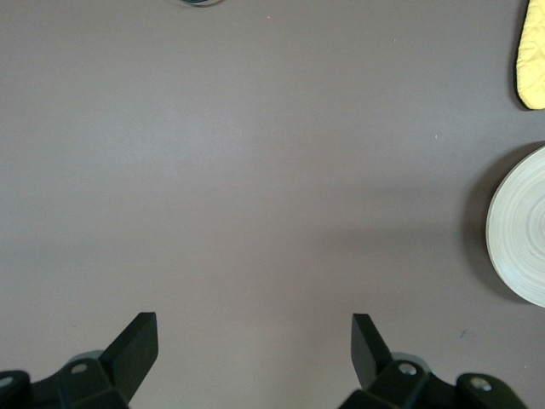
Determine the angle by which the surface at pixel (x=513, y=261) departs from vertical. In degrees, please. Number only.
83
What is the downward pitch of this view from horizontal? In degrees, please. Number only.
82
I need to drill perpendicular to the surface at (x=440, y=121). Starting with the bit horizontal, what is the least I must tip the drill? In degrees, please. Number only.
90
